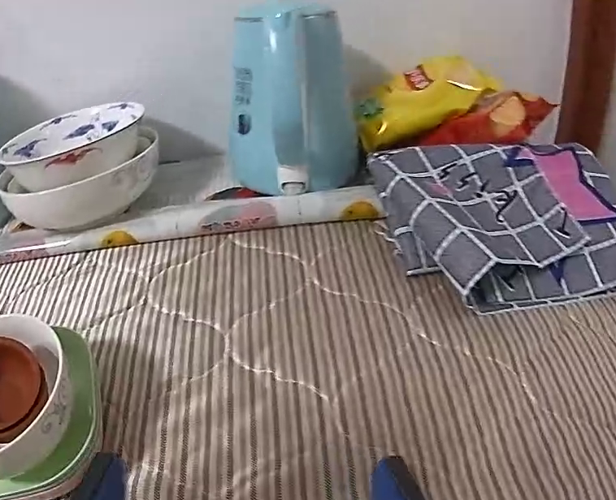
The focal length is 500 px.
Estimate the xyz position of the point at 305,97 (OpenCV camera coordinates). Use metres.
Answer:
(0.000, -0.137, 0.435)

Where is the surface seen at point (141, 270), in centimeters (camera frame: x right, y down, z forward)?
(-16.0, 1.8, 46.5)

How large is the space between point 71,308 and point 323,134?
30.3cm

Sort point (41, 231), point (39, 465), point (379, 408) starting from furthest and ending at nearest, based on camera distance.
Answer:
point (41, 231)
point (379, 408)
point (39, 465)

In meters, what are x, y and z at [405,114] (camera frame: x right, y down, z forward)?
(0.113, -0.158, 0.555)

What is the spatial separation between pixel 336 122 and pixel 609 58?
1.405 feet

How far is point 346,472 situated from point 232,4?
1.729ft

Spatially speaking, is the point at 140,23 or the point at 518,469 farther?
the point at 140,23

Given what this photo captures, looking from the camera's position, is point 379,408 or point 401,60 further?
point 401,60

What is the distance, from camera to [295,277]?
45.0cm

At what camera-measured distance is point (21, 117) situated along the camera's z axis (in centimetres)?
57.9

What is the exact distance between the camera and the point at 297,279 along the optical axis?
0.447m

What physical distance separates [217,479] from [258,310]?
16.0 cm

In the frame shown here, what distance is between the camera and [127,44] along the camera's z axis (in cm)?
56.0

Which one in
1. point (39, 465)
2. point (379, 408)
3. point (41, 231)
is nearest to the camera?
point (39, 465)

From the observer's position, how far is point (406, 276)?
447 mm

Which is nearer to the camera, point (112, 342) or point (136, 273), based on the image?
point (112, 342)

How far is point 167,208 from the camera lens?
20.90 inches

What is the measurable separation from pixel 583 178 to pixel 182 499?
1.583 feet

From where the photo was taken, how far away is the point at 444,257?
399 millimetres

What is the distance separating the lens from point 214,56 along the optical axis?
58.9 cm

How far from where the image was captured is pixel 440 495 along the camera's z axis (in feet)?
0.917

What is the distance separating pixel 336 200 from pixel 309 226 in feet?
0.125
